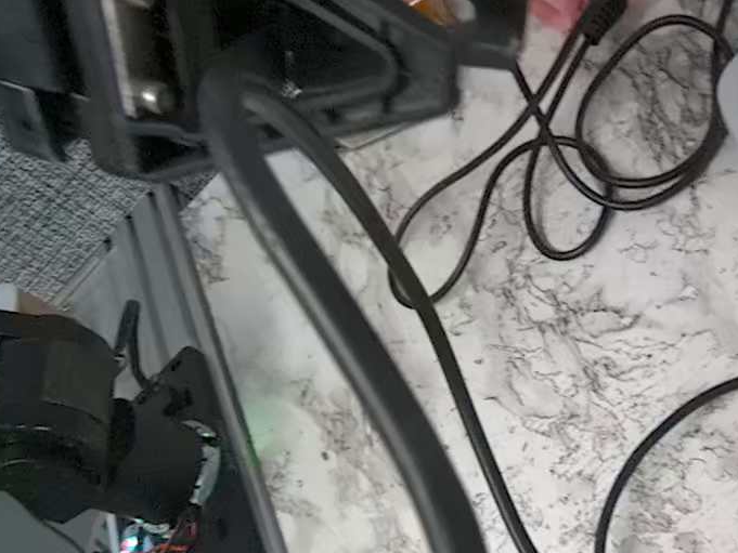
Q: What's the camera depth reading for pixel (612,525) in millimeters? Leave out the unit.
A: 308
Q: Which lies at the greater depth: pixel (562,461) or pixel (707,543)?
A: pixel (562,461)
Q: What depth would a depth sensor at the camera report for pixel (53,306) in millimeters? Leave out the unit.
A: 787
